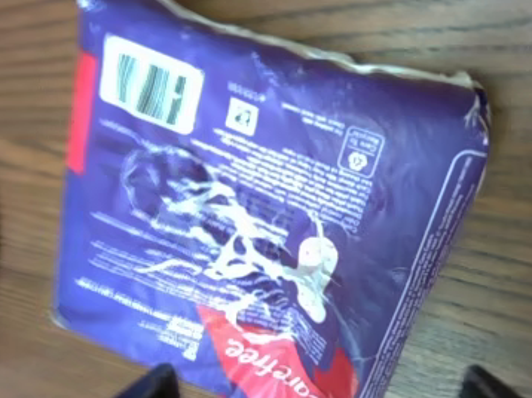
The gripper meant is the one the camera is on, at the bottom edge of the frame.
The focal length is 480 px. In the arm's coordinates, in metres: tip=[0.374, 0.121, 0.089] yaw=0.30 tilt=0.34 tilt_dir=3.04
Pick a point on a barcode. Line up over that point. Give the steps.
Barcode: at (150, 83)
Going straight down, the gripper lands at: (364, 297)
Offset right in the image: about -0.065 m
Offset up in the image: about 0.057 m
Image right, in the arm's axes = (cos(yaw), sin(yaw)) = (cos(0.30), sin(0.30)) = (0.955, 0.296)
Image up, in the arm's axes = (-sin(yaw), cos(yaw)) = (-0.296, 0.955)
Move = offset right * image right + offset up * image up = -0.065 * (0.955, 0.296) + 0.057 * (-0.296, 0.955) = (-0.079, 0.035) m
Target = tip + move = (0.374, 0.121) + (-0.079, 0.035) = (0.295, 0.156) m
Distance to move = sqrt((-0.079)^2 + 0.035^2) = 0.086 m
Lined up before the move (within 0.02 m)? 0.086 >= 0.02, so no
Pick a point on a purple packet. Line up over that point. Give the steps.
Purple packet: at (277, 164)
Going straight down, the gripper lands at: (364, 297)
Offset right in the image: about -0.025 m
Offset up in the image: about 0.036 m
Image right, in the arm's axes = (cos(yaw), sin(yaw)) = (cos(0.30), sin(0.30)) = (0.955, 0.296)
Image up, in the arm's axes = (-sin(yaw), cos(yaw)) = (-0.296, 0.955)
Move = offset right * image right + offset up * image up = -0.025 * (0.955, 0.296) + 0.036 * (-0.296, 0.955) = (-0.035, 0.027) m
Target = tip + move = (0.374, 0.121) + (-0.035, 0.027) = (0.339, 0.148) m
Distance to move = sqrt((-0.035)^2 + 0.027^2) = 0.044 m
Lined up before the move (within 0.02 m)? 0.044 >= 0.02, so no
